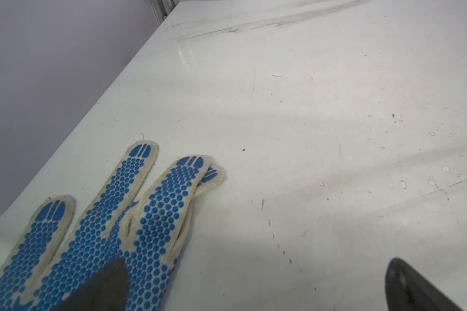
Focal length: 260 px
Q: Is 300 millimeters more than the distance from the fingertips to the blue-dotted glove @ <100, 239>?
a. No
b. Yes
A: b. Yes
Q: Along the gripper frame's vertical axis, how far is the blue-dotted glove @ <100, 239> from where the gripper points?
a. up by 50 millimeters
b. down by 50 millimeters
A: b. down by 50 millimeters
